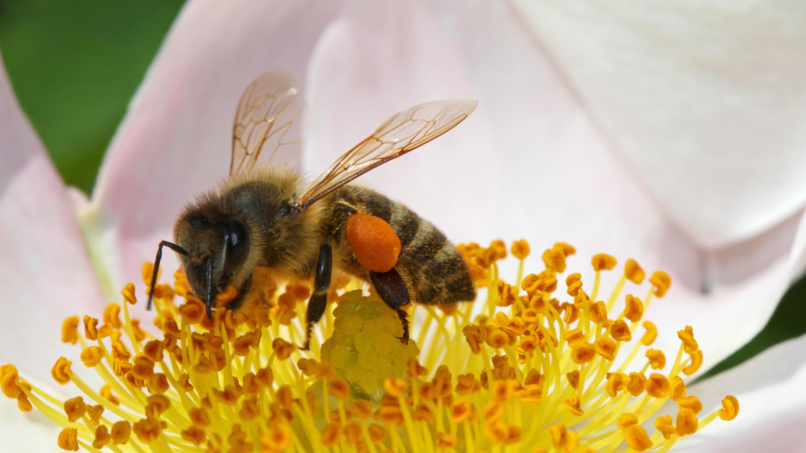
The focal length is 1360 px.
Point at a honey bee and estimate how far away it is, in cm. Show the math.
Location: (314, 213)
Edge pixels: (184, 210), (454, 247)
Size in pixels = sqrt((454 - 184)^2 + (247 - 210)^2) = 273 px
Physical size ≈ 1.2 cm
Distance = focal length * physical size / size in pixels = 1360 * 1.2 / 273 = 6.0 cm
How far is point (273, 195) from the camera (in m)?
0.058
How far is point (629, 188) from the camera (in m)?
0.076
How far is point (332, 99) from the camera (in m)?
0.079
